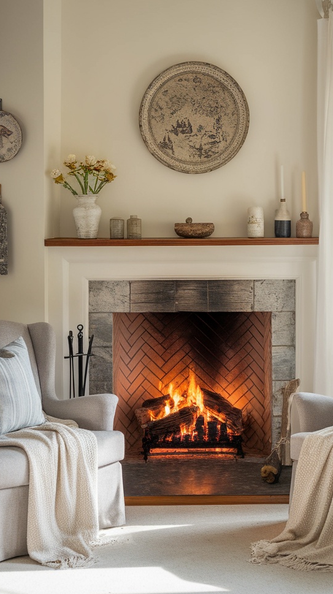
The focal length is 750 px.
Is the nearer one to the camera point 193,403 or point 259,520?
point 259,520

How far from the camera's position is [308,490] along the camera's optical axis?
10.8ft

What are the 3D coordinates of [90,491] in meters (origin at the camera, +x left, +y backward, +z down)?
(0.34, -3.41, 0.88)

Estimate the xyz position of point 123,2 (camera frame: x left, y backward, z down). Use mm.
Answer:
(264, -4574, -1810)

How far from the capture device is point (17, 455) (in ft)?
10.5

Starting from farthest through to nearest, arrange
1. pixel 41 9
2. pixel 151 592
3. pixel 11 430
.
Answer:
pixel 41 9 → pixel 11 430 → pixel 151 592

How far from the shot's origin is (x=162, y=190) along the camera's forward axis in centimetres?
466

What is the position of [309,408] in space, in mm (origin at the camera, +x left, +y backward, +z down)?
(-687, -3584, 536)

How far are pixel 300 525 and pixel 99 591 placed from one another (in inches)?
37.3

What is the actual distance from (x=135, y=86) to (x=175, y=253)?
1.07 meters

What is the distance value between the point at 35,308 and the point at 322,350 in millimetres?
1739

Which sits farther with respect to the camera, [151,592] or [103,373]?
[103,373]

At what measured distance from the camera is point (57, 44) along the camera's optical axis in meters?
4.59

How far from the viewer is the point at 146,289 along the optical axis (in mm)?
4622

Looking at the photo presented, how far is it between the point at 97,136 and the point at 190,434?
78.1 inches

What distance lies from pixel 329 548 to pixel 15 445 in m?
1.40

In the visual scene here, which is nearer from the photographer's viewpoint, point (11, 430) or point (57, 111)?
point (11, 430)

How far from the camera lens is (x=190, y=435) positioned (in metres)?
4.83

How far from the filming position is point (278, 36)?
4563 mm

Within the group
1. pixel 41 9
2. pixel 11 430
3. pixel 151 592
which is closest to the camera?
pixel 151 592

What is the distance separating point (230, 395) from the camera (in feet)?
16.4

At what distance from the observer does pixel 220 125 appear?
460 cm

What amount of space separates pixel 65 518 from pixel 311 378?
1.88 meters
